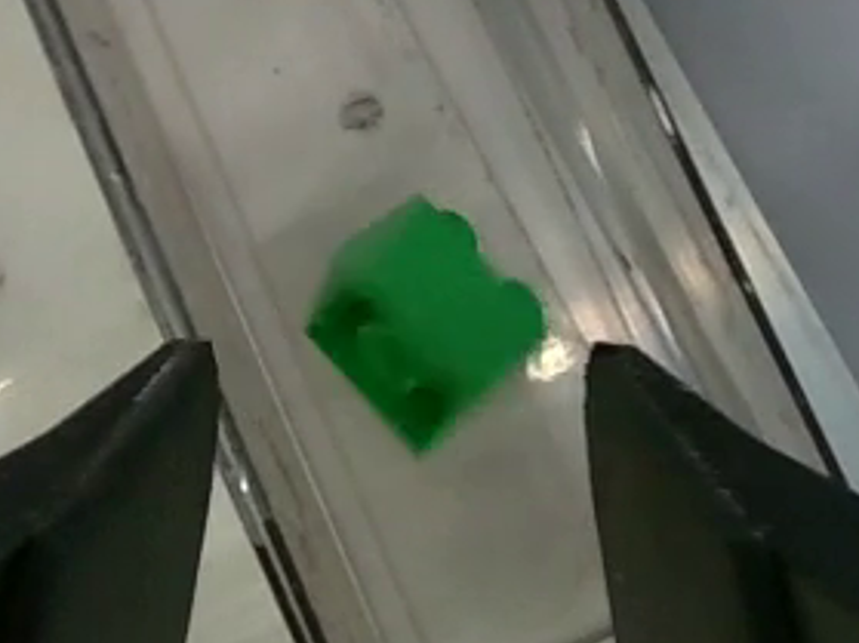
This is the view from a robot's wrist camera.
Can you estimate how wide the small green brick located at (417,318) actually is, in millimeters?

~38 mm

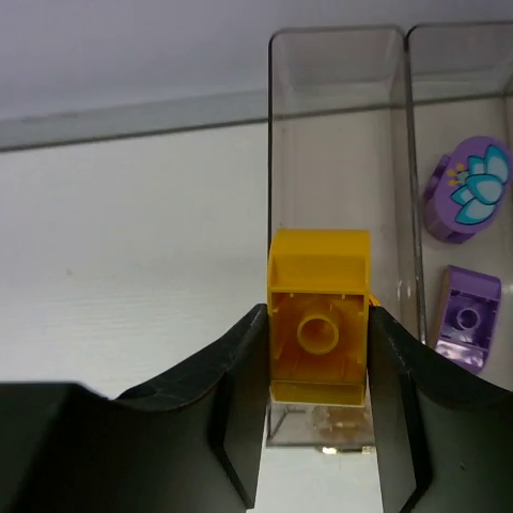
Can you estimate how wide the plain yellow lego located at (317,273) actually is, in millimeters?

~30 mm

